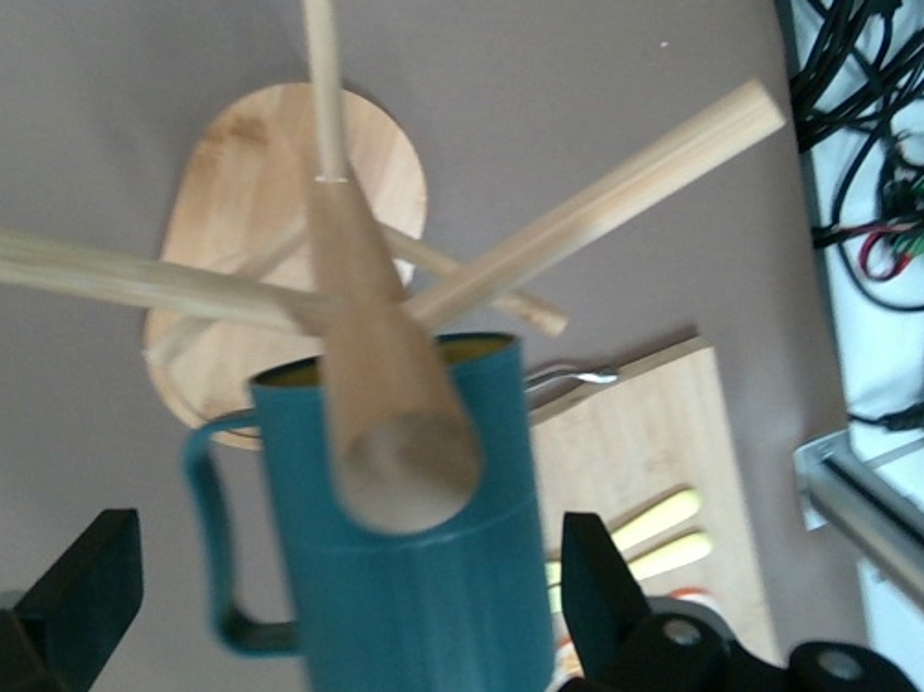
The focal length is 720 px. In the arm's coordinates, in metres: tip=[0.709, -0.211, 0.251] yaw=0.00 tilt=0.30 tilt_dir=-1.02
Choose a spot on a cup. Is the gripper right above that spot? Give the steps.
Cup: pixel (407, 571)
Spot straight below the gripper: (351, 553)
Offset right in the image ≈ 0.009 m
Offset up in the image ≈ 0.017 m, ignoring height (the point only appears below the landing spot because of the viewpoint)
Image right, in the arm's axes = (cos(yaw), sin(yaw)) = (cos(0.00), sin(0.00)) = (1.000, 0.000)
Image up, in the arm's axes = (-sin(yaw), cos(yaw)) = (0.000, 1.000)
Move = offset right · image right + offset up · image up = 0.009 · (1.000, 0.000) + 0.017 · (0.000, 1.000) = (0.009, 0.017) m
New position = tip + move = (0.709, -0.211) + (0.009, 0.017) = (0.718, -0.194) m
Distance to move = √(0.009² + 0.017²) = 0.019 m
Lined up (within 0.02 m)? 0.019 < 0.02, so yes
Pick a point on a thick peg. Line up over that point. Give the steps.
Thick peg: pixel (392, 422)
Spot straight below the gripper: (351, 553)
Offset right in the image ≈ 0.005 m
Offset up in the image ≈ 0.056 m
Image right, in the arm's axes = (cos(yaw), sin(yaw)) = (cos(0.00), sin(0.00)) = (1.000, 0.000)
Image up, in the arm's axes = (-sin(yaw), cos(yaw)) = (0.000, 1.000)
Move = offset right · image right + offset up · image up = 0.005 · (1.000, 0.000) + 0.056 · (0.000, 1.000) = (0.005, 0.056) m
New position = tip + move = (0.709, -0.211) + (0.005, 0.056) = (0.714, -0.155) m
Distance to move = √(0.005² + 0.056²) = 0.056 m
Already lined up (within 0.02 m)? 0.056 ≥ 0.02, so no
